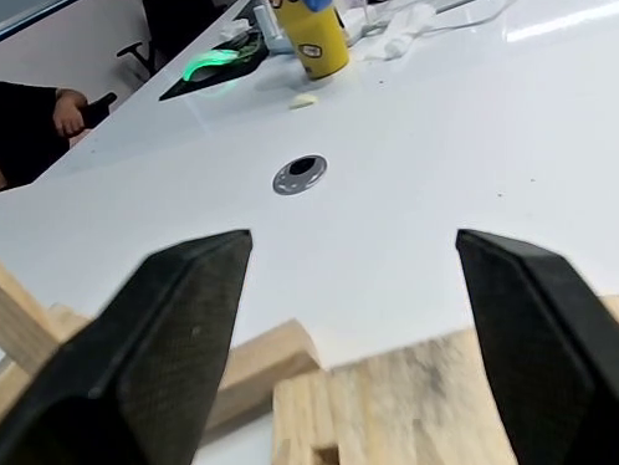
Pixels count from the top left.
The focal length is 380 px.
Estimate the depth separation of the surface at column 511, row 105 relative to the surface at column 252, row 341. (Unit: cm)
About 9.5 cm
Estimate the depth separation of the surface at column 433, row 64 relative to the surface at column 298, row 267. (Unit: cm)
About 14.5 cm
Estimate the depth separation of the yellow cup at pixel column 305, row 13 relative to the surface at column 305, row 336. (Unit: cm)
About 28.4 cm
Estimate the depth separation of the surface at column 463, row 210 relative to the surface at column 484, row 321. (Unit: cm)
About 16.9 cm
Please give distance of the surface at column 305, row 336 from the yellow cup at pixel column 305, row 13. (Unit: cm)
About 44.0 cm
